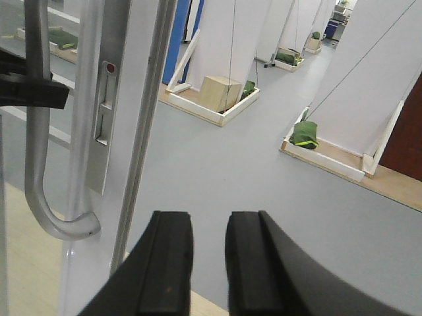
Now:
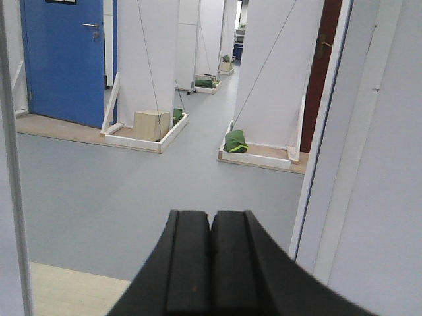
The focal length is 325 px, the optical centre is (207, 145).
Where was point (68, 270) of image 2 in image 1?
hidden
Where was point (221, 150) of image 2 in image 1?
[286, 140]
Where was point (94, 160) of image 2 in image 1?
hidden
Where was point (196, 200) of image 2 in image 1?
[246, 192]
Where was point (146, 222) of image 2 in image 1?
[187, 202]
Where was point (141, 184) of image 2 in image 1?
[192, 156]
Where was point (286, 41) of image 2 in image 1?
[401, 32]
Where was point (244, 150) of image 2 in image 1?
[313, 147]
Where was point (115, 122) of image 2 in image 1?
[183, 81]
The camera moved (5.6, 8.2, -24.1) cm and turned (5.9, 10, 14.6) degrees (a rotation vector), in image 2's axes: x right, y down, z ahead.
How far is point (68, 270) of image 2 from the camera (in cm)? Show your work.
In image 1: hidden, so can't triangulate
Depth ≈ 144.2 cm
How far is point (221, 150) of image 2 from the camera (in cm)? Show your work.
In image 1: (286, 140)
Lens distortion: small
With the camera's turn undone = (286, 140) rotated by (-5.9, -10, -14.6) degrees = (229, 161)
Parallax in y = 161 − 150 = 11 px
Pixels from centre = 161 − 145 = 16 px
Depth = (focal length × move down − pixels from centre × move ahead) / parallax = (325 × 8.2 − 16 × (-24.1)) / 11 = (2665 − (-385.6)) / 11 = 3050.6 / 11 = 277.3 cm
